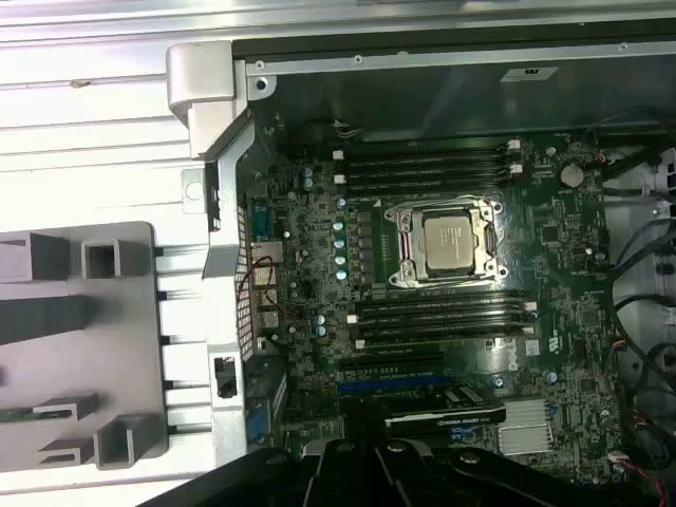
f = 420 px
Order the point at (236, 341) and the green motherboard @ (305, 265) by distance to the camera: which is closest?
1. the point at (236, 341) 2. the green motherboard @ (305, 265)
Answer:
1. the point at (236, 341)
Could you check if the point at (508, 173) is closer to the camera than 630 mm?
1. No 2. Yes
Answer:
2. Yes
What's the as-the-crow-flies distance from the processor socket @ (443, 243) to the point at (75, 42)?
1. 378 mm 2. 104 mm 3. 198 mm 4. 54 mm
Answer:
1. 378 mm
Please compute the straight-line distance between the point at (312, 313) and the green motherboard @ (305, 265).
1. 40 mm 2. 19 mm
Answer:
1. 40 mm
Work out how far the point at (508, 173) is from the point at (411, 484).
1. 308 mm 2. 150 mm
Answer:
1. 308 mm
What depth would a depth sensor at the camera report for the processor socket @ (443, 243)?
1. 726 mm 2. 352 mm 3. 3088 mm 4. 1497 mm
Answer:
2. 352 mm
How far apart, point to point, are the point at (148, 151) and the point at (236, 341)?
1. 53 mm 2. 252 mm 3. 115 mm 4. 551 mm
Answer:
2. 252 mm
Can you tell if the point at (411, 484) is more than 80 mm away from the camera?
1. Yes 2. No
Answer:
1. Yes
